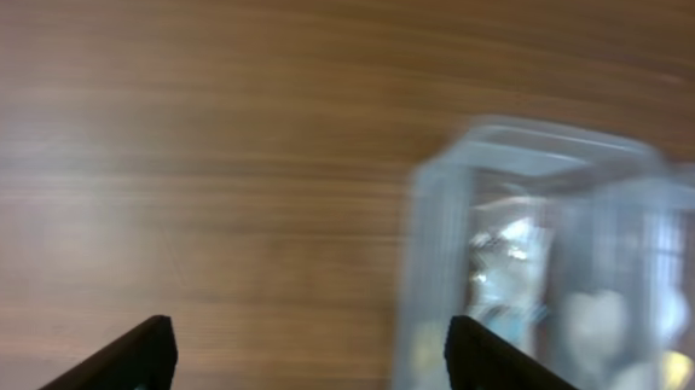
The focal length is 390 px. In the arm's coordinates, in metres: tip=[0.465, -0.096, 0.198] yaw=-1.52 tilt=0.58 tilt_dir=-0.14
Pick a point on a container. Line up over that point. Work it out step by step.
Container: at (540, 192)
Where the gripper would land: (278, 268)
Error right in the image ~ 0.222 m
Error up in the image ~ 0.065 m
Image right, in the arm's axes = (cos(yaw), sin(yaw)) = (cos(-1.52), sin(-1.52)) = (0.051, -0.999)
Image up, in the arm's axes = (-sin(yaw), cos(yaw)) = (0.999, 0.051)
Move = error right * image right + error up * image up = 0.222 * (0.051, -0.999) + 0.065 * (0.999, 0.051) = (0.076, -0.218) m
Goal = tip + move = (0.465, -0.096) + (0.076, -0.218) = (0.541, -0.314) m
Length of the move = sqrt(0.076**2 + (-0.218)**2) = 0.231 m
Lined up before the move (within 0.02 m)? 0.231 >= 0.02, so no
